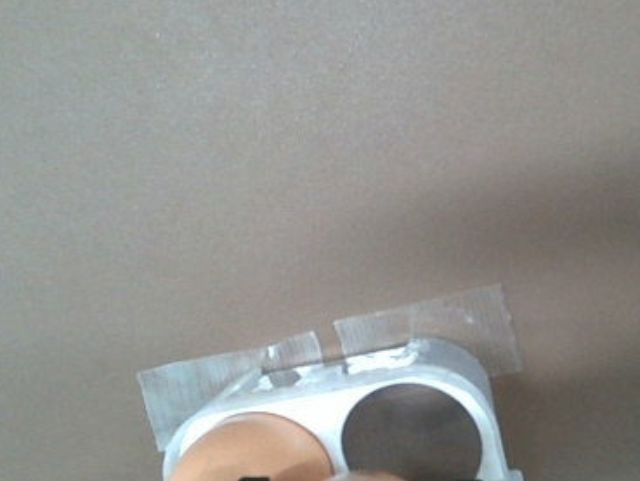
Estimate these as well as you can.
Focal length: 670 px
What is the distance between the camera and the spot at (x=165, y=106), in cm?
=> 22.8 cm
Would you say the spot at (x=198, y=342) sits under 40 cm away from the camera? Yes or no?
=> Yes
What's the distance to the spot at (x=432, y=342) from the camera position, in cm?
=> 21.6 cm
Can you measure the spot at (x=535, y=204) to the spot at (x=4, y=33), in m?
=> 0.181 m
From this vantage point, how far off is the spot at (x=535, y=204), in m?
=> 0.206 m
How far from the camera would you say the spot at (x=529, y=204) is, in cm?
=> 20.6 cm
